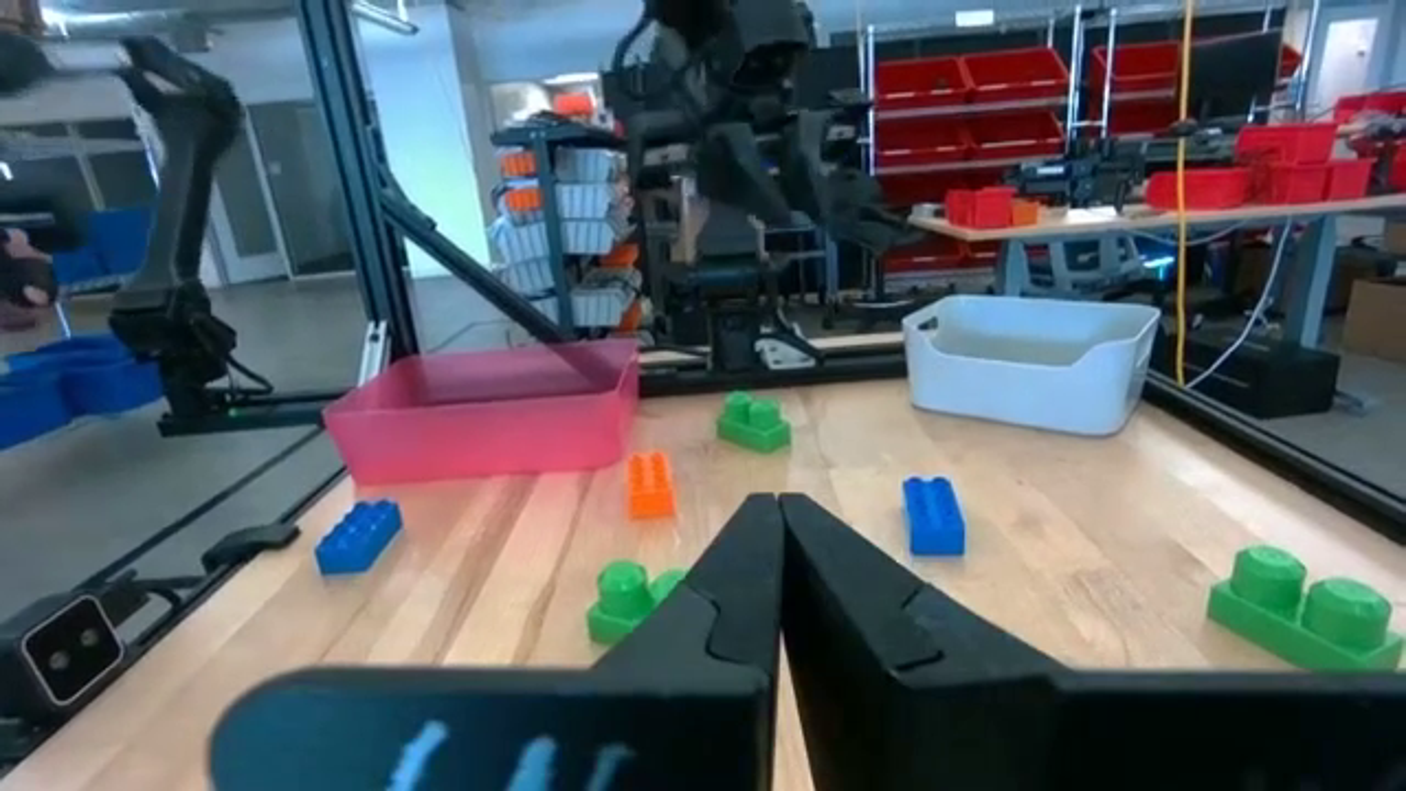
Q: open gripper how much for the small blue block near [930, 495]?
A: 3 centimeters.
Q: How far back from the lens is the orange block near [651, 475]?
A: 52 centimeters.
